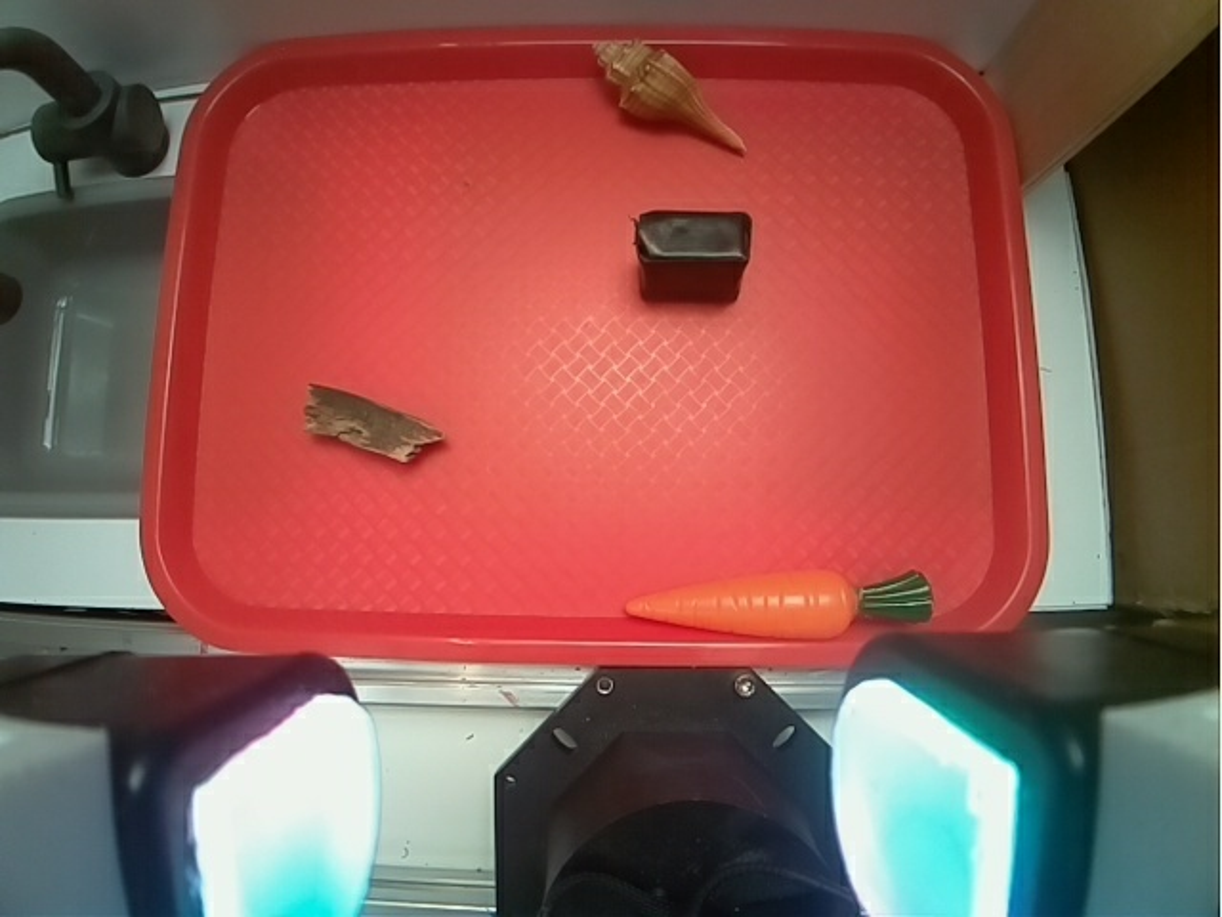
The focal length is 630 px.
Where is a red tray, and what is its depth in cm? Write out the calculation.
Pixel: (575, 633)
Edge pixels: (157, 348), (1033, 348)
Size in pixels = 1033 − 157 = 876 px
True size ≈ 40.9 cm
Depth = focal length × true size / size in pixels = 630 × 40.9 / 876 = 29.4 cm
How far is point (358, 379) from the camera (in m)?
0.299
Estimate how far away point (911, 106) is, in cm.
30.4
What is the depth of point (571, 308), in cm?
29.9
